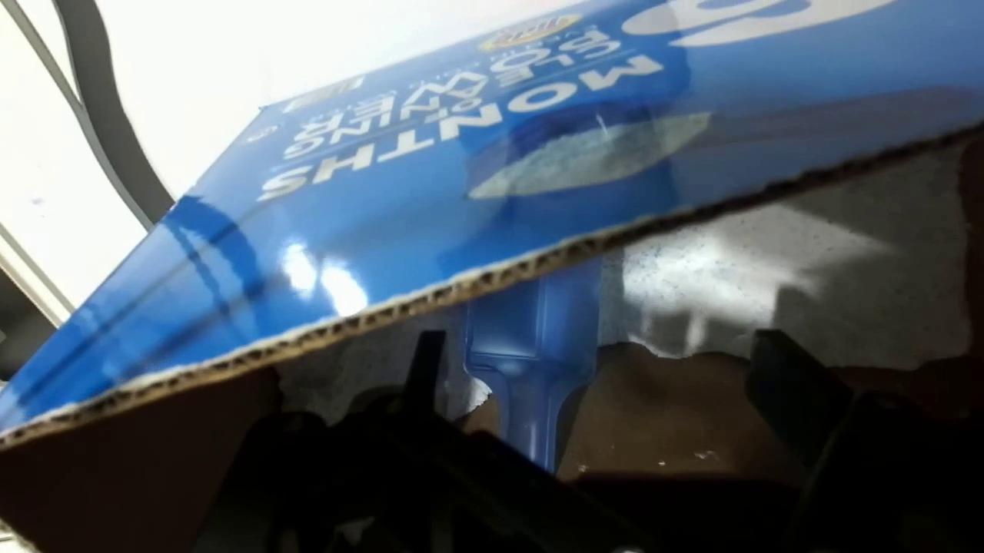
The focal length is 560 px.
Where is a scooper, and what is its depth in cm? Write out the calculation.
Pixel: (531, 346)
Edges: (465, 360), (594, 366)
Size in the image = √((594 − 465)² + (366 − 360)²) = 129 px
True size ≈ 5.8 cm
Distance = focal length × true size / size in the image = 560 × 5.8 / 129 = 25.2 cm
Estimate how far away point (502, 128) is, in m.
0.150
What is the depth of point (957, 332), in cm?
23.1
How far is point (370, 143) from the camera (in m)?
0.176
